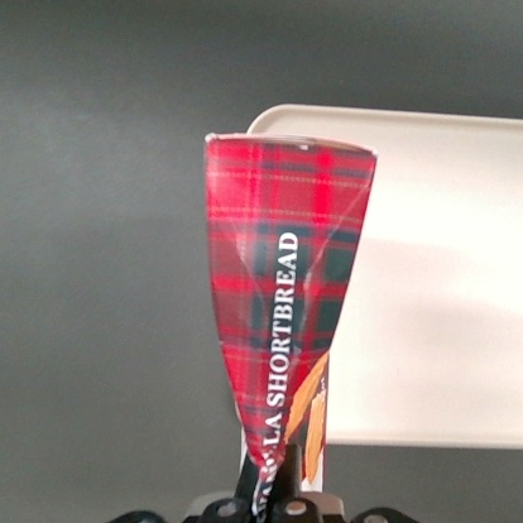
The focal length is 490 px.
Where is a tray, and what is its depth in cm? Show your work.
Location: (522, 308)
Edges: (470, 446), (479, 118)
Size in pixels = sqrt((479 - 470)**2 + (446 - 118)**2) = 328 px
Actual size ~ 27.6 cm
Depth = focal length * actual size / size in pixels = 490 * 27.6 / 328 = 41.2 cm
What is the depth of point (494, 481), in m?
0.44
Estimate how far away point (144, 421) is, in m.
0.42
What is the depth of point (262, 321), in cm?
11.6
